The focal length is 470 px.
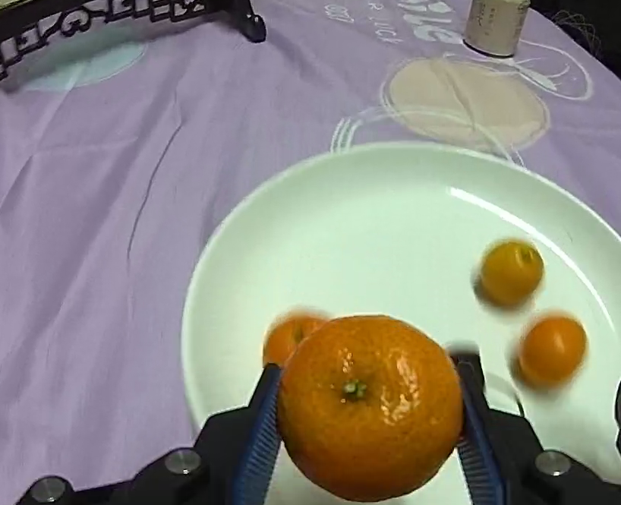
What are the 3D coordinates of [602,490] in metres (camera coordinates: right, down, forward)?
(0.048, 0.041, 0.060)

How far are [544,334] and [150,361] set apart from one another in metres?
0.19

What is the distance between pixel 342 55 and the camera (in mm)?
445

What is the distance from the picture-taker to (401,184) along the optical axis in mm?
288

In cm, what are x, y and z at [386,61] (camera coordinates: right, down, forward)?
(7.4, -19.5, 44.2)

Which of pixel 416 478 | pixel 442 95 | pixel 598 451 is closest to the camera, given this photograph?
pixel 416 478

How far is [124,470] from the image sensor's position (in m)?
0.18

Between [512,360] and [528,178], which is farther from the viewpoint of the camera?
[528,178]

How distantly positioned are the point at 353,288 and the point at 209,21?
41.7cm

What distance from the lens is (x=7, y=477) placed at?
17.4cm

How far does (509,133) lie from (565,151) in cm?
5.2

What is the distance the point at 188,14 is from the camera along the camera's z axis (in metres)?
0.48

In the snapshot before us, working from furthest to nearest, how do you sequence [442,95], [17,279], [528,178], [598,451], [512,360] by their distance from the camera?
[442,95] → [528,178] → [17,279] → [512,360] → [598,451]

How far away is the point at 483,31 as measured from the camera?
1.501ft

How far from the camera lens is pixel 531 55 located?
0.48 metres

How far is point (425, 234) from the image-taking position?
275mm

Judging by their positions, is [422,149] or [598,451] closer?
[598,451]

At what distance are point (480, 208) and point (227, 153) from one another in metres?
0.18

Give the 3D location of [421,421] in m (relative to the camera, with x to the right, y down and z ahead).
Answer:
(0.023, 0.035, 0.091)

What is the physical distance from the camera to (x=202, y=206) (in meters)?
0.29

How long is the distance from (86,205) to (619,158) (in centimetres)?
43.6

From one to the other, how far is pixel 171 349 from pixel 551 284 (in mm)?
218

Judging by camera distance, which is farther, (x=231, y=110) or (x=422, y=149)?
(x=231, y=110)
